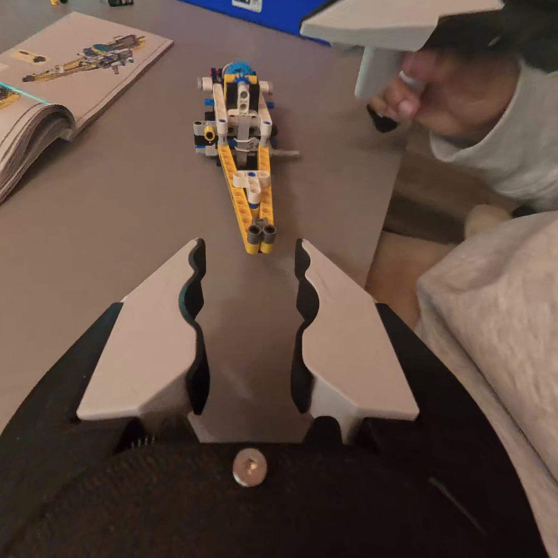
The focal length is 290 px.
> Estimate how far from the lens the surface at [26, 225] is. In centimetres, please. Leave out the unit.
18.0
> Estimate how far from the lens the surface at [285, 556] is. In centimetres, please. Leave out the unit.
4.3
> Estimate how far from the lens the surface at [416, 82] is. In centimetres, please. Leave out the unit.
21.4
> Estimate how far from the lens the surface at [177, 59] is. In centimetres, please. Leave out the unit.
30.5
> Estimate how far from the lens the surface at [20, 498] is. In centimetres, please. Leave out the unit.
4.7
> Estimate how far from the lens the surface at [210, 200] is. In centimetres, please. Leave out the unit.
22.0
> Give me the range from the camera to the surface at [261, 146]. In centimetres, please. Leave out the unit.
20.9
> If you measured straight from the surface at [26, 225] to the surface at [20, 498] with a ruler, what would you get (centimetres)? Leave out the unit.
19.8
